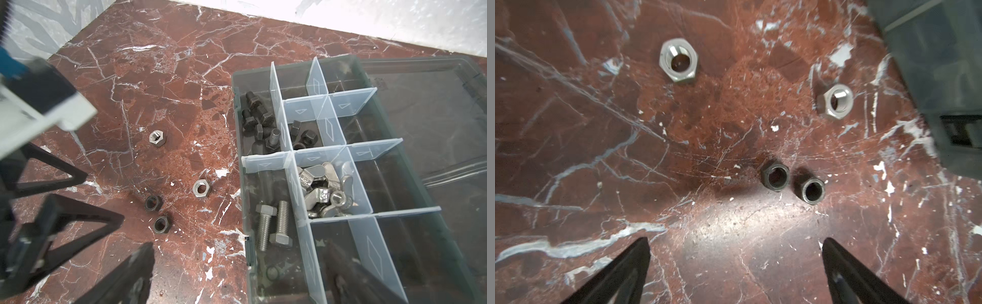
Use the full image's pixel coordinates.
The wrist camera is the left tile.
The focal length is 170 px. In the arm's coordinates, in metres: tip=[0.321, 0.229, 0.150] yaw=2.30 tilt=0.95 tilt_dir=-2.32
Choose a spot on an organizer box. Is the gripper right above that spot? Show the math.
Organizer box: at (239, 131)
Where the gripper would land: (245, 249)
Error right in the image ≈ -0.007 m
Error up in the image ≈ 0.131 m
Image right, in the arm's axes = (cos(yaw), sin(yaw)) = (cos(2.30), sin(2.30)) = (-0.666, 0.746)
Image up, in the arm's axes = (-sin(yaw), cos(yaw)) = (-0.746, -0.666)
Move = error right × image right + error up × image up = -0.007 × (-0.666, 0.746) + 0.131 × (-0.746, -0.666) = (-0.093, -0.092) m
New position = tip + move = (0.321, 0.229) + (-0.093, -0.092) = (0.228, 0.137) m
Distance to move = √((-0.093)² + (-0.092)²) = 0.131 m
Lined up (within 0.02 m)? 0.131 ≥ 0.02, so no
